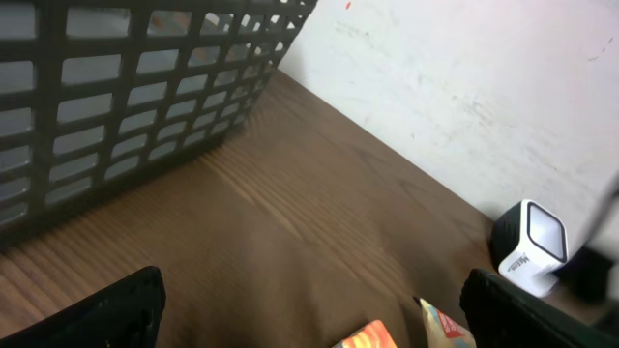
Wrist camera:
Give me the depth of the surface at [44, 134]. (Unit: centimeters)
14.3 cm.
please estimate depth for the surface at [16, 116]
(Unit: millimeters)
134 mm.
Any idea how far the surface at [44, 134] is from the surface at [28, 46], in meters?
0.048 m.
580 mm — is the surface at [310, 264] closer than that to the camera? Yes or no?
Yes.
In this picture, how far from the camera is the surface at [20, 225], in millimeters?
181 mm.
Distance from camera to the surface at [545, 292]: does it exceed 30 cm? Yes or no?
Yes.
